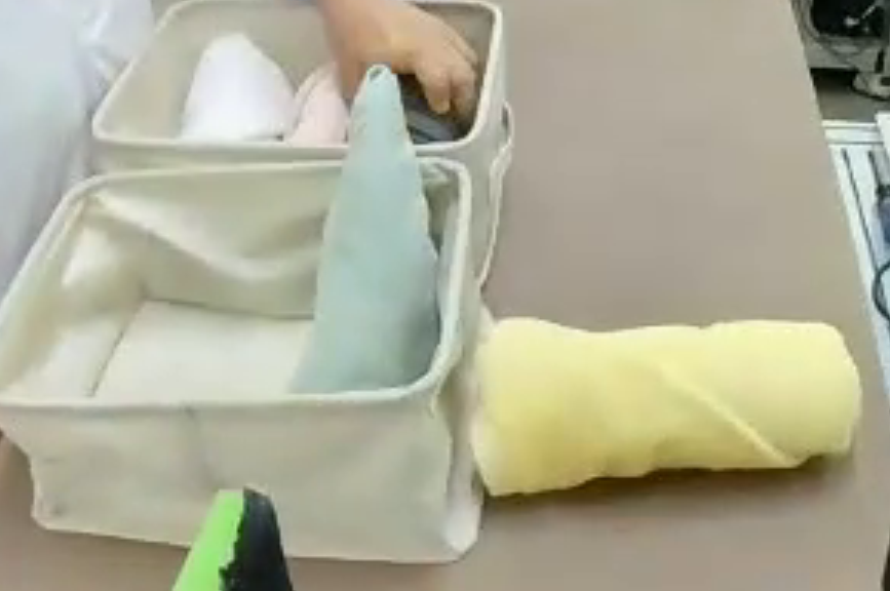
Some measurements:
grip width for the yellow roll (m) ... 0.086
the yellow roll longest dimension (m) ... 0.227
camera depth of the green cone (m) ... 0.635
the yellow roll depth (m) ... 0.631
